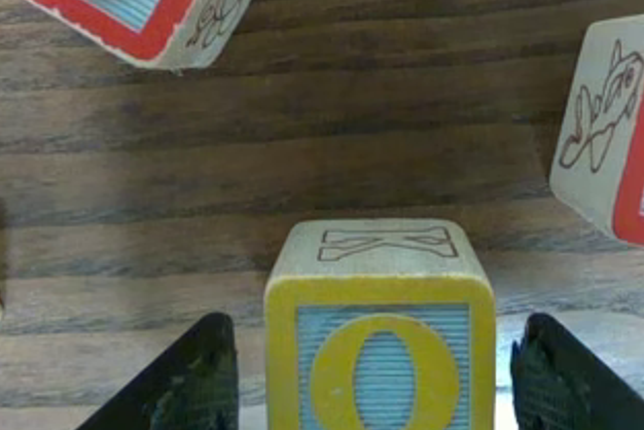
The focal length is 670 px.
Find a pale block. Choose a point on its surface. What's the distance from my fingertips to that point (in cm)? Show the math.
Where the fingertips would meet: at (362, 352), depth ≈ 9.5 cm
Pale block: at (379, 307), depth ≈ 8.4 cm
Forward = object depth − fingertip depth = 8.4 − 9.5 = -1.1 cm
Right of the fingertips ≈ 0.2 cm
Down from the fingertips ≈ -1.0 cm
Straight-line distance = √(forward² + right² + down²) = √((-1.1)² + 0.2² + (-1.0)²) = 1.5 cm
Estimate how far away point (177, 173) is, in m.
0.115
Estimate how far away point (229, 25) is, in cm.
10.8
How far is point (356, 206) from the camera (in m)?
0.115
